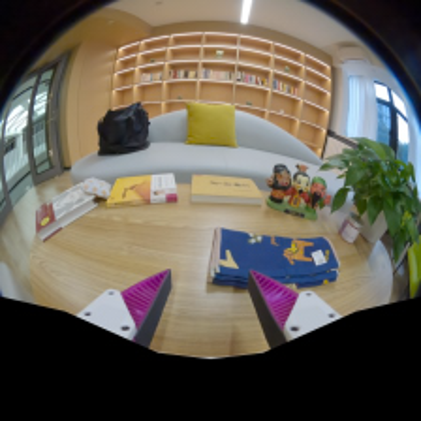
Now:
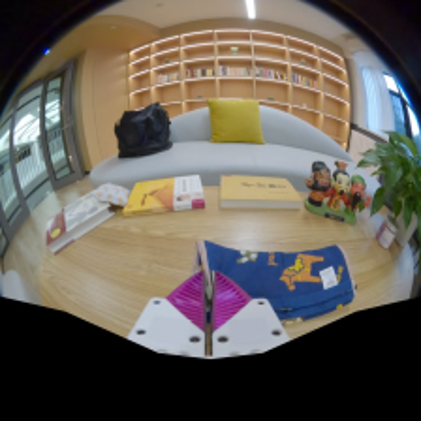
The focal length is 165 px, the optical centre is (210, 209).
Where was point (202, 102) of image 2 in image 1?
[180, 103]
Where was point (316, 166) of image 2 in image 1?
[278, 168]
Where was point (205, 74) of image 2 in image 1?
[188, 75]
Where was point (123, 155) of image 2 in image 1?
[103, 152]
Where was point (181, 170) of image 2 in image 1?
[157, 168]
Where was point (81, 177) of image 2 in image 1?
[60, 173]
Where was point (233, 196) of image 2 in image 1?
[202, 192]
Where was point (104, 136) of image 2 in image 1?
[84, 132]
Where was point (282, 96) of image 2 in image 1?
[260, 102]
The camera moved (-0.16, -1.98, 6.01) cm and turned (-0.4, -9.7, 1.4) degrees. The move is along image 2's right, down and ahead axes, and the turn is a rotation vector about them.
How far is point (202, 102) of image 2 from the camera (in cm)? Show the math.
Same point in image 1: (180, 103)
Lens distortion: too large to triangulate
Depth: about 227.2 cm
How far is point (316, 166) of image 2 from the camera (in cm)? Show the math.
Same point in image 1: (278, 168)
Lens distortion: too large to triangulate
Depth: about 33.0 cm
